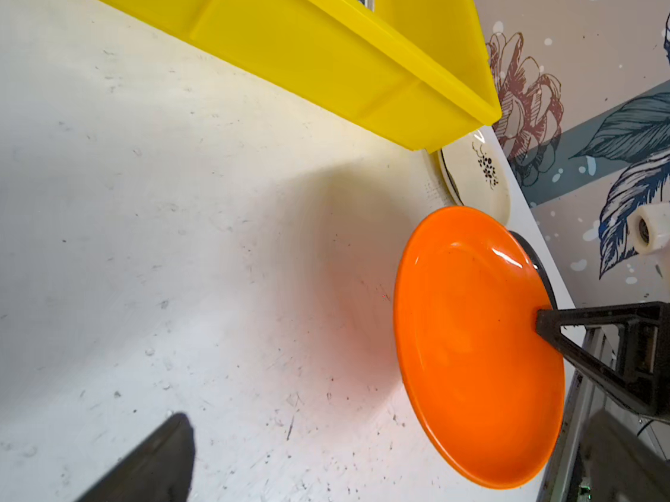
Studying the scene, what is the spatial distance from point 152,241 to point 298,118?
148 millimetres

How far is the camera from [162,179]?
237 mm

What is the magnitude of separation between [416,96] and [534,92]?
15.04 inches

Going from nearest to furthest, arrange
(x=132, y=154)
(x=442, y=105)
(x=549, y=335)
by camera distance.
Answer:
1. (x=132, y=154)
2. (x=549, y=335)
3. (x=442, y=105)

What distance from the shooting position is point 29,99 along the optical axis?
20.6 cm

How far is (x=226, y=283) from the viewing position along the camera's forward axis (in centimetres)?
24.4

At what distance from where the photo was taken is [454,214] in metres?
0.253

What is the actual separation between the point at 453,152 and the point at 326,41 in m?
0.254

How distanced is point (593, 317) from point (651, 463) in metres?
0.222

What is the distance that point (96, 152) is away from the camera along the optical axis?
0.718 ft

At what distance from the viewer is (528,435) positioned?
24.3 cm

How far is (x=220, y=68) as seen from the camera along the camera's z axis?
283 mm

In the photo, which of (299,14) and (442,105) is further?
(442,105)

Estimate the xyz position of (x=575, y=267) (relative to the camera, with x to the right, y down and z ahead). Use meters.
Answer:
(0.405, 0.026, 0.632)

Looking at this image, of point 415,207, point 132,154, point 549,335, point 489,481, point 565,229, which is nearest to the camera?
point 489,481

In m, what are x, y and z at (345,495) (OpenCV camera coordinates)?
(0.009, 0.134, 0.256)

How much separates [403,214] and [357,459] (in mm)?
193

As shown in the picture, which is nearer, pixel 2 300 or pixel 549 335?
pixel 2 300

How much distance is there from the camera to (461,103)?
0.317 meters

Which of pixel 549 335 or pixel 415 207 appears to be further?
pixel 415 207

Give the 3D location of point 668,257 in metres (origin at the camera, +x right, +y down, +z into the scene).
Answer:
(0.238, 0.005, 0.258)

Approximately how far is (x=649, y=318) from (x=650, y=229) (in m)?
0.062

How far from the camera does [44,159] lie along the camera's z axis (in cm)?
20.4
